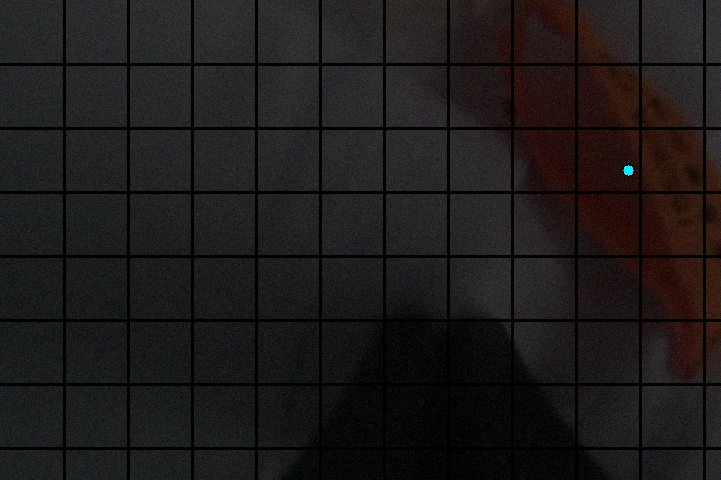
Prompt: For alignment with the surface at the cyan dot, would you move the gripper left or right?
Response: Right

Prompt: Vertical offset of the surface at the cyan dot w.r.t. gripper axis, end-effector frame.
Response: Up 2.4 centimetres

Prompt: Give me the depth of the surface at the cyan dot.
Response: Roughly 12.4 centimetres

